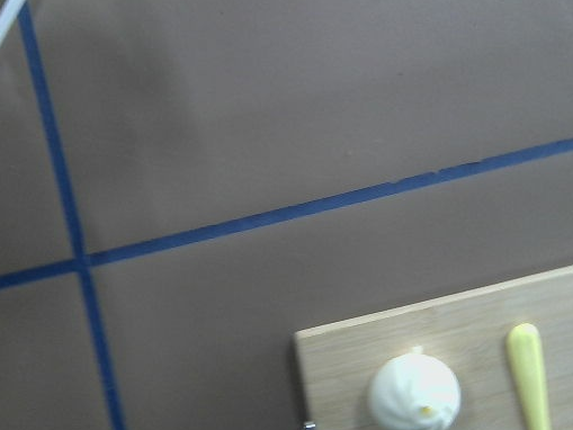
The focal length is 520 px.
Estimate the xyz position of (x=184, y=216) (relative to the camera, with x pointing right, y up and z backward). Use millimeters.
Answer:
(-73, -1, -369)

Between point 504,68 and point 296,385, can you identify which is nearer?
point 296,385

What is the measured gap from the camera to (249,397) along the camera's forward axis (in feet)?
1.198

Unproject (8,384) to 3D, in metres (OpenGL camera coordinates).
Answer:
(-0.193, -0.118, -0.354)

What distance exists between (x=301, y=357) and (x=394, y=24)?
0.248m

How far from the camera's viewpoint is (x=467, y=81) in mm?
392

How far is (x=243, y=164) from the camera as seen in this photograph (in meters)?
0.374

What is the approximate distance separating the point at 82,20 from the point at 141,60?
49 millimetres

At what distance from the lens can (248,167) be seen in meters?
0.375

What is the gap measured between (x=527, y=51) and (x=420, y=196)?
0.444 ft

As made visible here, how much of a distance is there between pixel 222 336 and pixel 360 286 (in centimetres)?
10.5

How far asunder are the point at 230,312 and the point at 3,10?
26.3 cm

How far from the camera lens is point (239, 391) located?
1.197 ft

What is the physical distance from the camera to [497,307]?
1.228 ft

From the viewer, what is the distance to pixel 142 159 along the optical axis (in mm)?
368

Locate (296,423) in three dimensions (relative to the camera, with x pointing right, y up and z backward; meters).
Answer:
(0.007, -0.147, -0.365)

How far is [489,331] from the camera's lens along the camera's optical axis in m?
0.372

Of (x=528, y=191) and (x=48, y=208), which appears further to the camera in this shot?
(x=528, y=191)

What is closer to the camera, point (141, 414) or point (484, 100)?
point (141, 414)

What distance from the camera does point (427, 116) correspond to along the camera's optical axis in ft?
1.274

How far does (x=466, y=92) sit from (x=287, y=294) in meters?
0.197
